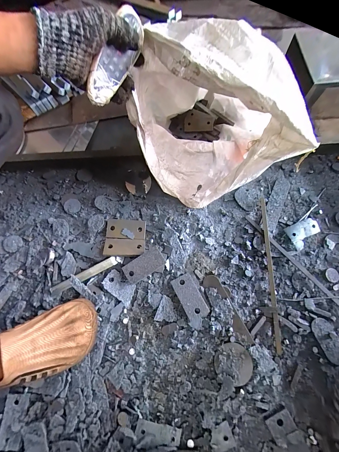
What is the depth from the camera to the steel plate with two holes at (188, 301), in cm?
48.3
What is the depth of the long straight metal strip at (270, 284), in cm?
50.1
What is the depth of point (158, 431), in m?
0.399
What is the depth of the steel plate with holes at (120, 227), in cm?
54.8
